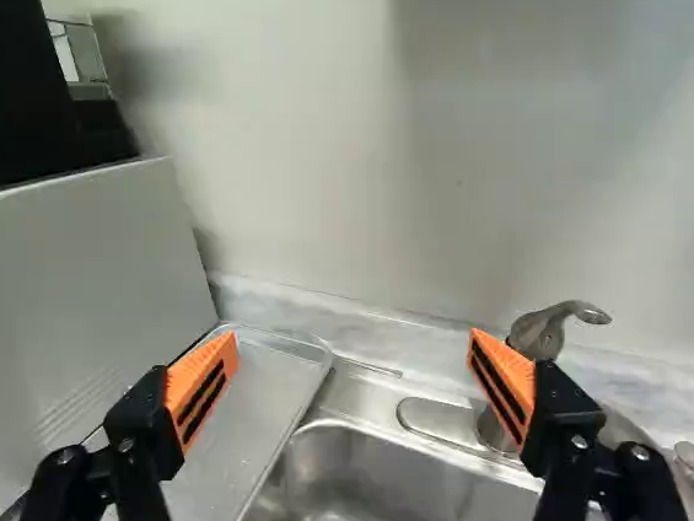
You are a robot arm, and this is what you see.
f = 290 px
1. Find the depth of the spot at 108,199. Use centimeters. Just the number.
33.5
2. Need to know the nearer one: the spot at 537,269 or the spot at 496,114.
spot at 496,114
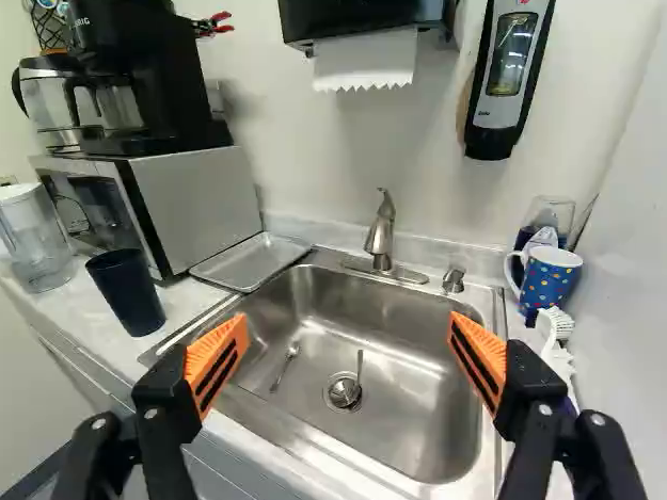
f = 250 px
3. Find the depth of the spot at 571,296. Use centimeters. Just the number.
47.4
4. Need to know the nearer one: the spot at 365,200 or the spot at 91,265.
spot at 91,265
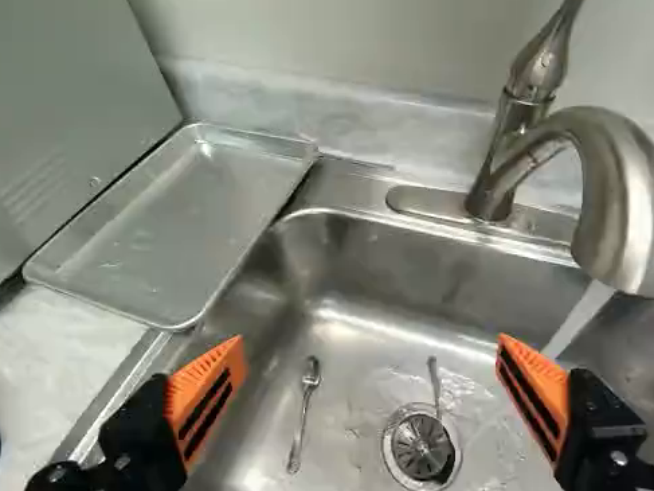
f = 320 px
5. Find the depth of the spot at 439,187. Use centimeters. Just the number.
43.4
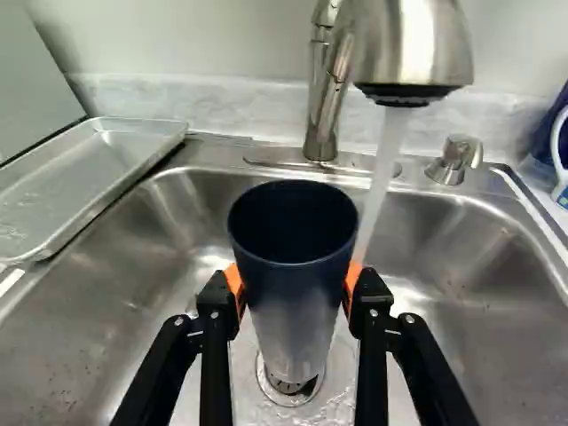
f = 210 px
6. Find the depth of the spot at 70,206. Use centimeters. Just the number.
27.7
